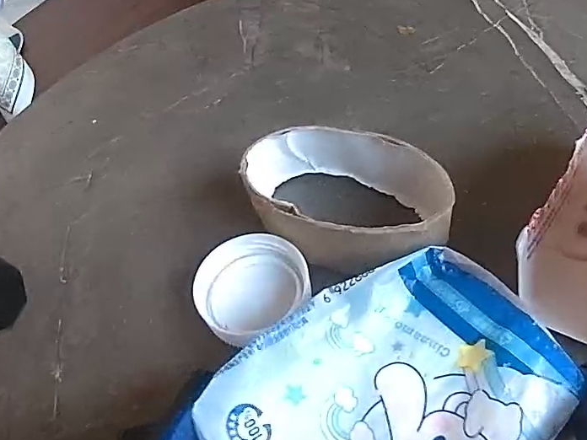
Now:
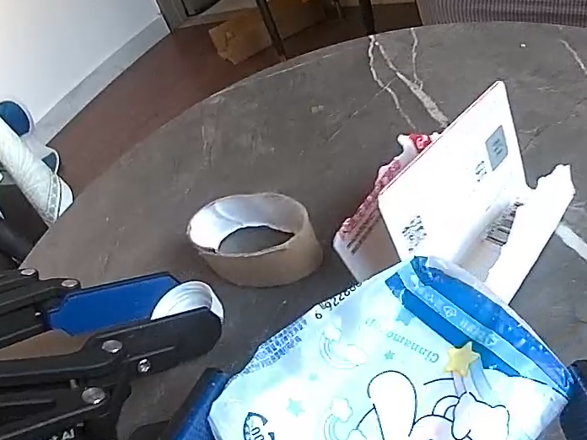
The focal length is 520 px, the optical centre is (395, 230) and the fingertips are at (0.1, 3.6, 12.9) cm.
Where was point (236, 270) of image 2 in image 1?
[321, 245]
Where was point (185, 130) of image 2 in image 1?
[214, 20]
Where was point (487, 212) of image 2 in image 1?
out of view
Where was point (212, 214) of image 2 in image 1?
[278, 148]
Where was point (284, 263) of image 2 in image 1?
[396, 247]
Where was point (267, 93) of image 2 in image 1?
out of view
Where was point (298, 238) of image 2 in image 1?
[440, 218]
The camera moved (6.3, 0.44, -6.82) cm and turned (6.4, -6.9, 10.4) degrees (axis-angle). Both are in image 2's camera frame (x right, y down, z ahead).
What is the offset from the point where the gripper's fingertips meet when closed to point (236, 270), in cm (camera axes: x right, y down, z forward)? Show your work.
In image 1: (321, 245)
Lens distortion: small
With the camera's turn undone = (321, 245) rotated by (-6.4, 6.9, -10.4) degrees = (393, 310)
Shift in x = 393 - 236 = 157 px
Pixels from centre = 393 - 395 = -2 px
Depth = (focal length × move right - pixels from centre × move ahead) / shift = (520 × 6.3 - (-2) × (-6.82)) / 157 = (3276 - 13.64) / 157 = 3262.36 / 157 = 20.8 cm
Right of the camera ≈ -6.6 cm
Down from the camera ≈ 1.7 cm
Offset = (right, down, depth) - fingertips = (-6.6, 1.7, 20.8) - (0.1, 3.6, 12.9) = (-6.7, -1.9, 7.9) cm
Is that point where the fingertips would close? no
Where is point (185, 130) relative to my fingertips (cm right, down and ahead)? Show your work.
In image 1: (214, 20)
Lens distortion: significant, but it mostly cancels in the depth
With the camera's turn undone = (214, 20) rotated by (-6.4, 6.9, -10.4) degrees = (259, 119)
Shift in x = 259 - 185 = 74 px
Pixels from centre = 259 - 395 = -136 px
Depth = (focal length × move right - pixels from centre × move ahead) / shift = (520 × 6.3 - (-136) × (-6.82)) / 74 = (3276 - 927.52) / 74 = 2348.48 / 74 = 31.7 cm
Right of the camera ≈ -13.9 cm
Down from the camera ≈ -6.6 cm
Offset = (right, down, depth) - fingertips = (-13.9, -6.6, 31.7) - (0.1, 3.6, 12.9) = (-14.0, -10.2, 18.8) cm
Is that point where the fingertips would close? no
